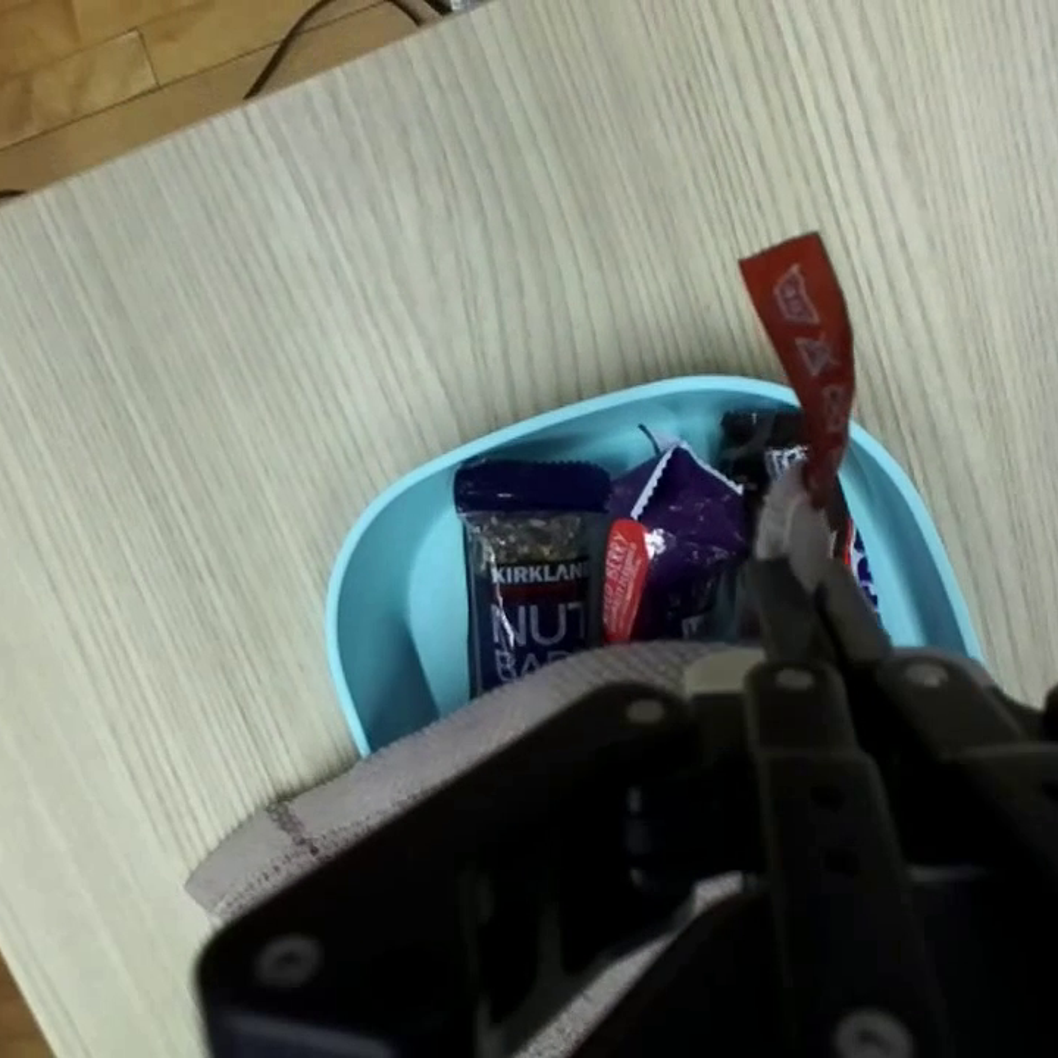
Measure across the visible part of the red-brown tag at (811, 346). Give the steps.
Real span: about 3.5 cm
Edge pixels: (779, 243), (844, 451)
Span in the image = sqrt((844 - 779)^2 + (451 - 243)^2) = 218 px
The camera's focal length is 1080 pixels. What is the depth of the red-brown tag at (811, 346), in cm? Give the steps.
Depth = focal length * real span / span in the image = 1080 * 3.5 / 218 = 17.3 cm
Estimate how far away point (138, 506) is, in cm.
37.0
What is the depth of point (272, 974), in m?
0.085
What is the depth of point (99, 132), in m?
1.104
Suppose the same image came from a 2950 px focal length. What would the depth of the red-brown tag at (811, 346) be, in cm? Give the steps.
Depth = focal length * real span / span in the image = 2950 * 3.5 / 218 = 47.4 cm
